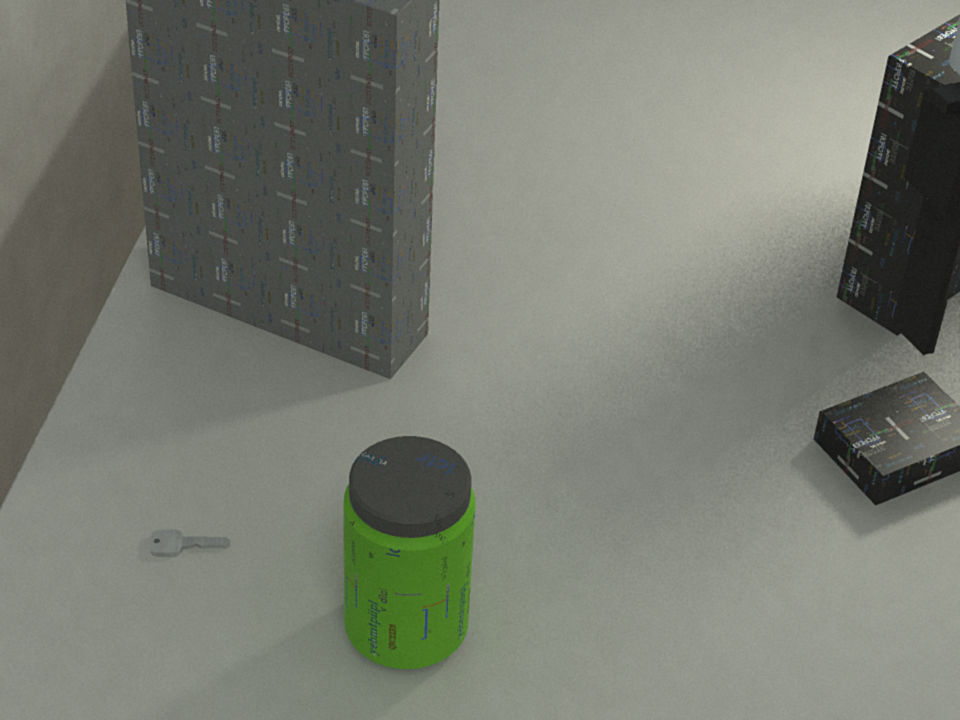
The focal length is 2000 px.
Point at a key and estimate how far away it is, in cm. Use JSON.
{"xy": [177, 542], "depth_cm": 123.8}
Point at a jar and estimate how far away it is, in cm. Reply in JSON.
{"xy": [408, 552], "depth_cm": 110.1}
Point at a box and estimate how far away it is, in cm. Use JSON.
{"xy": [893, 437], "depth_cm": 130.0}
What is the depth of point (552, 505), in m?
1.280
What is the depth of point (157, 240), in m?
1.387
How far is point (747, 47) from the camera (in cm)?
168.1
